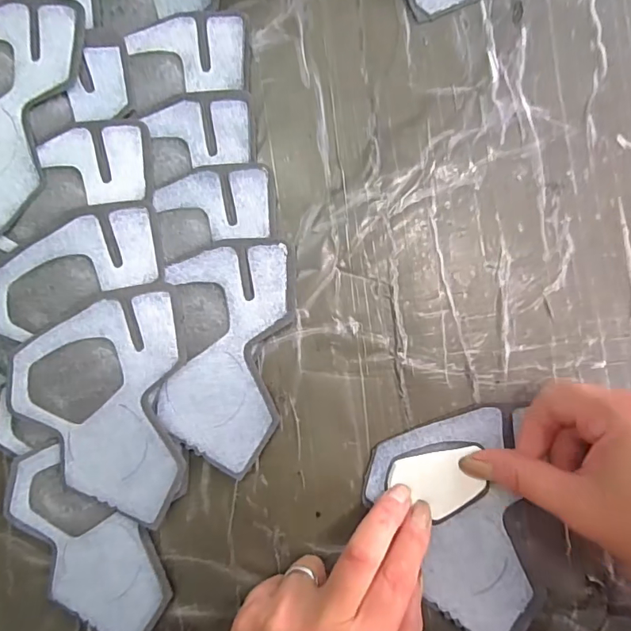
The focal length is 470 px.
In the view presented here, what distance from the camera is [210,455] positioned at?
0.268m

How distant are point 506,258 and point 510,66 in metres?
0.109

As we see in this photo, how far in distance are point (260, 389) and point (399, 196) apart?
0.138 m

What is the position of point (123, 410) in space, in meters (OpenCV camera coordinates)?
(-0.111, 0.055, 0.264)

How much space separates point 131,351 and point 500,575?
24.2cm

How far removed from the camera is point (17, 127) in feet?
0.893

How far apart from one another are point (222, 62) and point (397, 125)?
0.109 meters

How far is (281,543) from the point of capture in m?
0.268

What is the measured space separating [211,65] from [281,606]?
0.298 meters

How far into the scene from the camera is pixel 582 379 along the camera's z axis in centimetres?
27.3

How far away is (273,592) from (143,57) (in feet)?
1.012

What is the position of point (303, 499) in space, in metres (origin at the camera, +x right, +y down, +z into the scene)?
(-0.008, 0.107, 0.269)

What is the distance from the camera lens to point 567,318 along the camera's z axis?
27.5cm

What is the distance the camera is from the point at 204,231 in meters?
0.277

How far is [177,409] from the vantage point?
0.884 ft

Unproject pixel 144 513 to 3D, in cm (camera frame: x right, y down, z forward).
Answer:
(-9.8, 11.4, 26.1)

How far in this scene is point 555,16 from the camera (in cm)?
28.3

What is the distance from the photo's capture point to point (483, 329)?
0.275 metres
